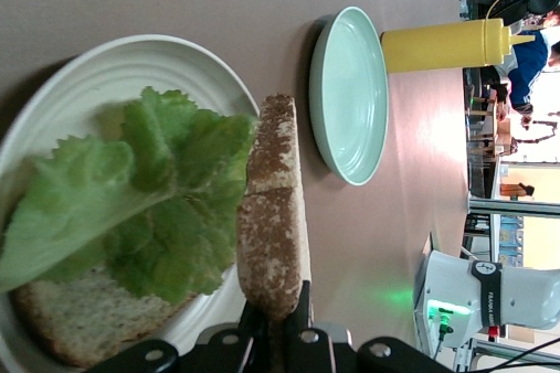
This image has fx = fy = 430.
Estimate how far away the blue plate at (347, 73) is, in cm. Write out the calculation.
Actual span ≈ 19.8 cm
Opposite edges: (349, 7), (349, 182)
Span in the image = 182 - 7 = 175 px
Distance from the camera = focal length · actual span / span in the image = 430 · 19.8 / 175 = 48.7 cm
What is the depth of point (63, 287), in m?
0.194
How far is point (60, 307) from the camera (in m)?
0.191
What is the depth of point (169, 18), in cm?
27.1
